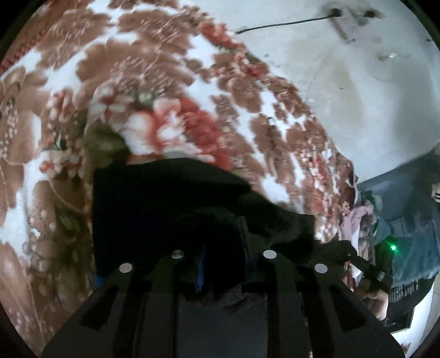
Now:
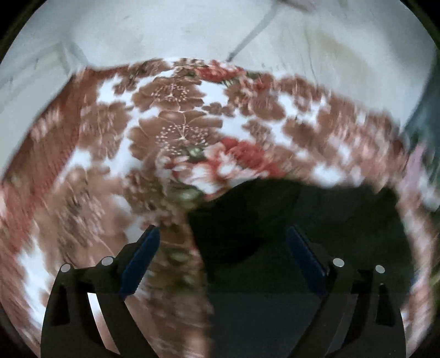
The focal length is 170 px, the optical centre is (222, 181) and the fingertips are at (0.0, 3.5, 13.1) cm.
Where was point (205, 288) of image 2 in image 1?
[91, 275]
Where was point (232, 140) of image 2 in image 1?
[193, 105]
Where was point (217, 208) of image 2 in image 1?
[133, 179]
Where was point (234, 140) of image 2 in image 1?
[195, 106]
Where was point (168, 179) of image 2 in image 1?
[96, 115]
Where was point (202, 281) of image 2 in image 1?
[89, 264]
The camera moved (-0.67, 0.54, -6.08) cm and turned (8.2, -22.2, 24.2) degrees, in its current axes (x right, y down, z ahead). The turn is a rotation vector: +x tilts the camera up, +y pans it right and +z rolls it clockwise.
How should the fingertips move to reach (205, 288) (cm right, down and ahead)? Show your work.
In image 1: (91, 275)
Lens distortion: too large to triangulate
Estimated depth ≈ 17.9 cm
Right of the camera ≈ -2.1 cm
Down from the camera ≈ 13.2 cm
From the fingertips = (right, down, depth) - fingertips = (-2.1, 13.2, 17.9) - (0.0, 3.5, 13.1) = (-2.1, 9.7, 4.8) cm
Would closing now pinch that exact spot? no
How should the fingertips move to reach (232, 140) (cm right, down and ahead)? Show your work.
In image 1: (193, 105)
Lens distortion: small
Corrected for the turn = (193, 105) rotated by (-8.2, 22.2, -24.2) degrees = (236, 137)
Disparity in x = 236 - 232 = 4 px, too small to triangulate
Estimated depth ≈ 33.6 cm
Right of the camera ≈ 1.9 cm
Down from the camera ≈ -8.3 cm
From the fingertips = (right, down, depth) - fingertips = (1.9, -8.3, 33.6) - (0.0, 3.5, 13.1) = (1.9, -11.8, 20.5) cm
Would closing now pinch that exact spot? no
